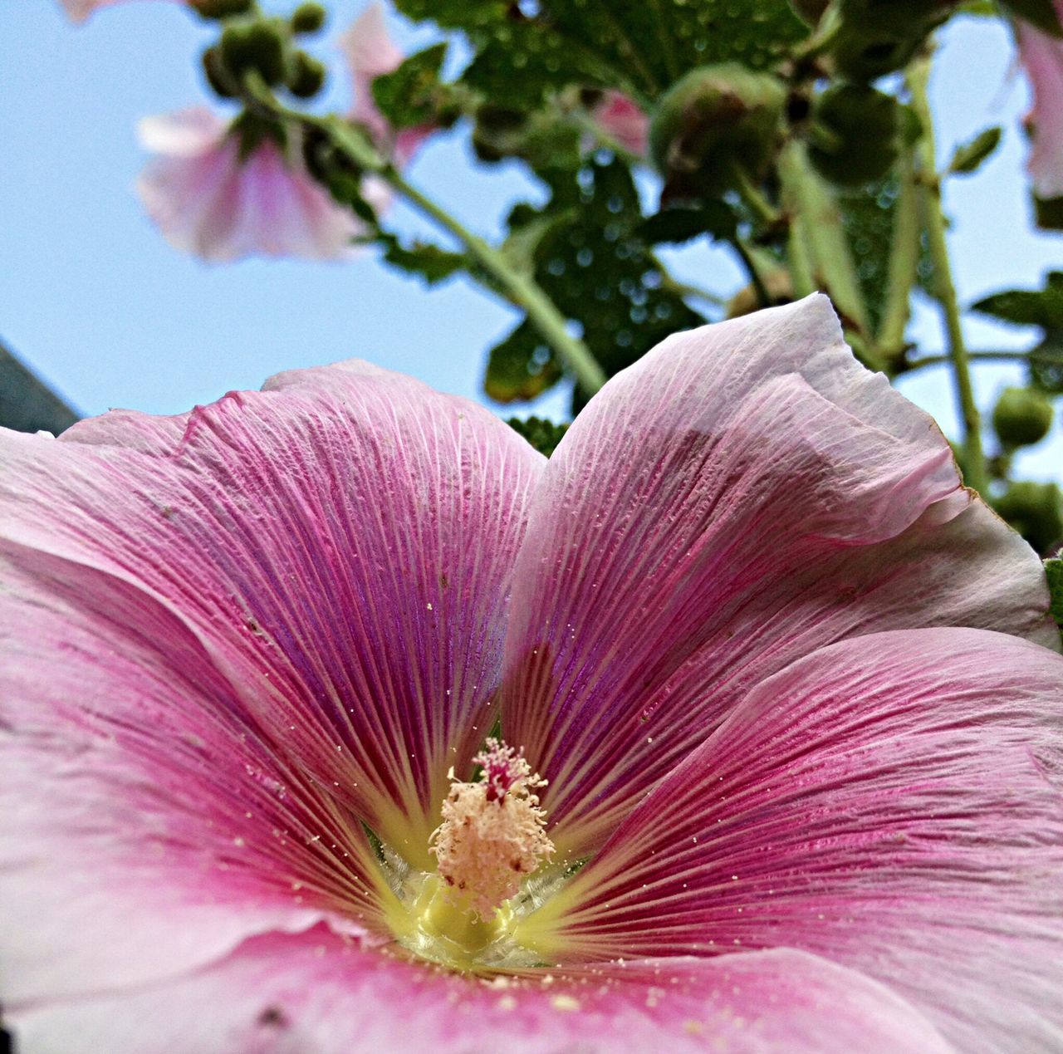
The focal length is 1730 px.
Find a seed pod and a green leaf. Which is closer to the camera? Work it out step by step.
Seed pod: pixel (717, 128), depth ≈ 25.0 cm
Green leaf: pixel (607, 268), depth ≈ 36.1 cm
Compare the depths: 25.0 < 36.1
Answer: seed pod
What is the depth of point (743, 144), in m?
0.254
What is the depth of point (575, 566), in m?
0.196
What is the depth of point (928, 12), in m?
0.247
